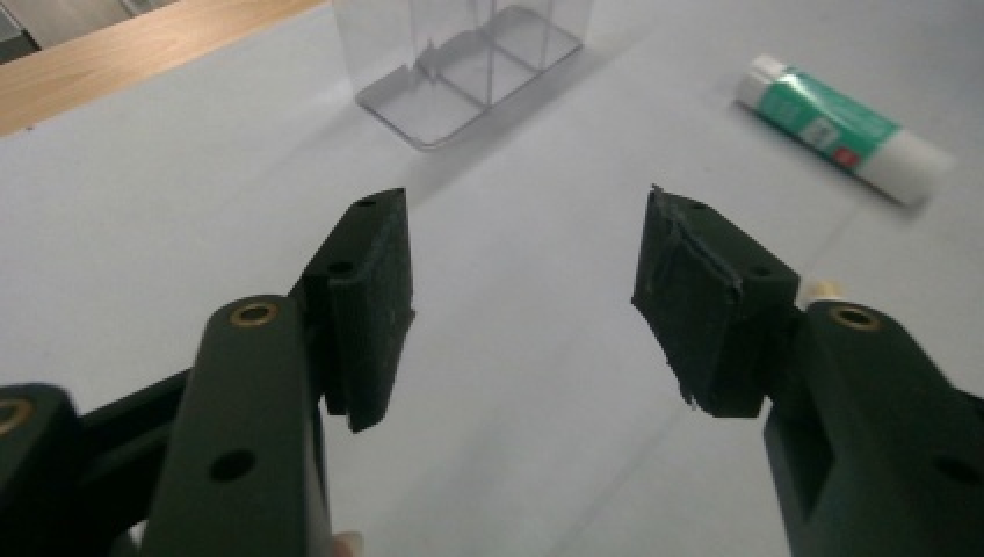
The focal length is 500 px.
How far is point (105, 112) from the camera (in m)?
0.249
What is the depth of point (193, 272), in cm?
20.0
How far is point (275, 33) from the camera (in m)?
0.287
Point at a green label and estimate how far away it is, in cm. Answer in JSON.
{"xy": [834, 124], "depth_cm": 22.9}
